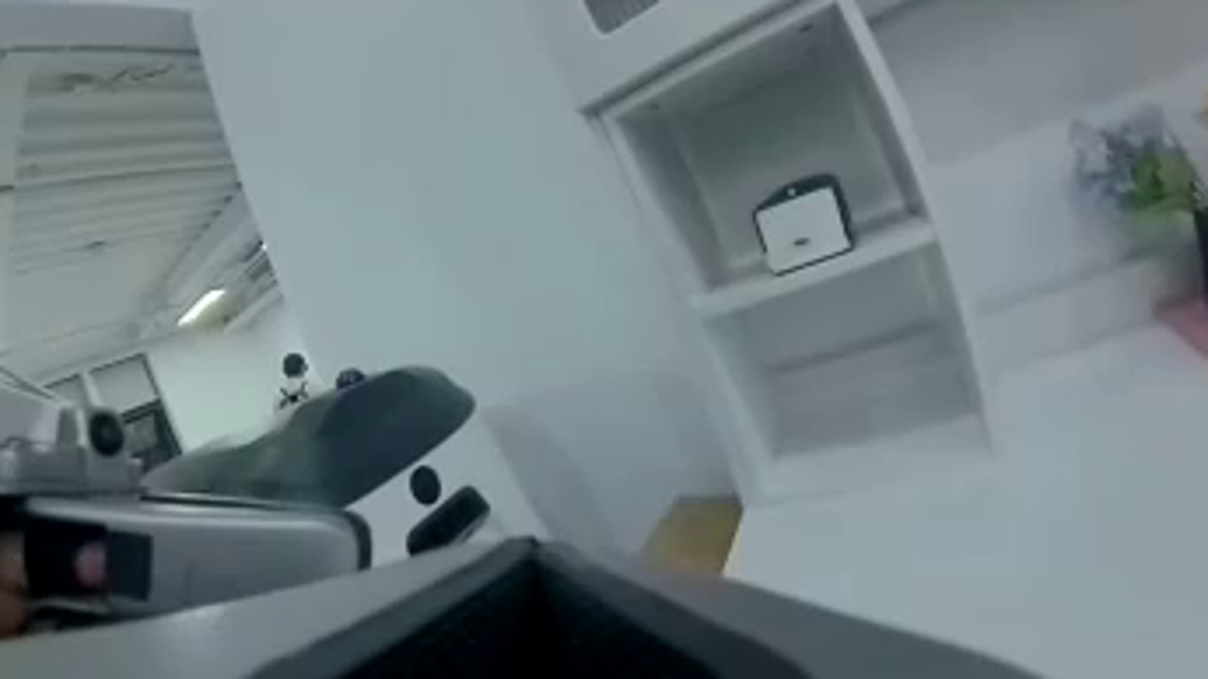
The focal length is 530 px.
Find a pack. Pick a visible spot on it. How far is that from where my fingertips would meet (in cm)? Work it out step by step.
Where the fingertips would meet: at (522, 543), depth: about 10.7 cm
Pack: at (803, 225), depth: about 51.1 cm
Forward = object depth - fingertip depth = 51.1 - 10.7 = 40.4 cm
Right of the fingertips: about 26.2 cm
Down from the fingertips: about -12.4 cm
Total distance = sqrt(forward^2 + right^2 + down^2) = sqrt(40.4^2 + 26.2^2 + (-12.4)^2) = 49.7 cm
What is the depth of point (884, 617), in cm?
34.3
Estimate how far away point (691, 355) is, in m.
0.59
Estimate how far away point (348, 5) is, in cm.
104.5
